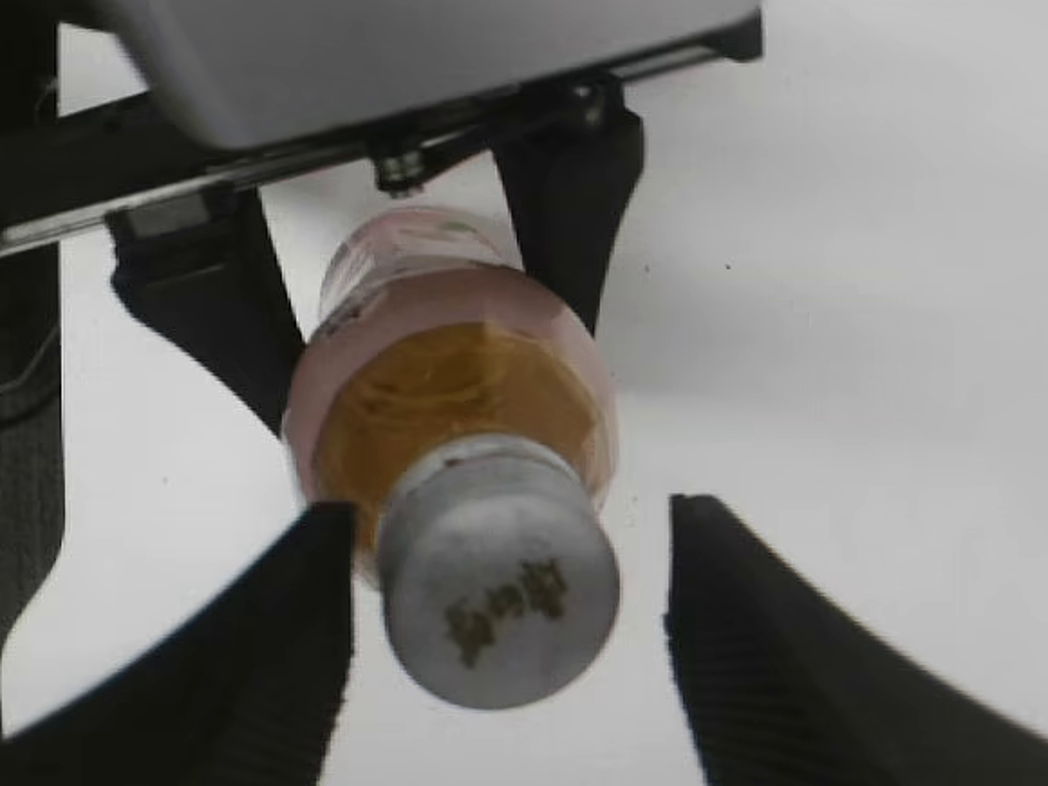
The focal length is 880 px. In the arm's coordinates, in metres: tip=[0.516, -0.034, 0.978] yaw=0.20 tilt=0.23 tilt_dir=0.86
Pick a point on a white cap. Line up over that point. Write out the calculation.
White cap: at (495, 584)
Spot straight below the gripper: (518, 567)
Gap right in the picture: about -0.006 m
Gap up in the picture: about 0.007 m
Picture right, in the arm's axes = (cos(yaw), sin(yaw)) = (cos(0.20), sin(0.20)) = (0.980, 0.199)
Picture up, in the arm's axes = (-sin(yaw), cos(yaw)) = (-0.199, 0.980)
Move = gap right * picture right + gap up * picture up = -0.006 * (0.980, 0.199) + 0.007 * (-0.199, 0.980) = (-0.007, 0.006) m
New position = tip + move = (0.516, -0.034) + (-0.007, 0.006) = (0.509, -0.028) m
Distance to move = sqrt((-0.007)^2 + 0.006^2) = 0.009 m
Lined up already (within 0.02 m)? 0.009 < 0.02, so yes
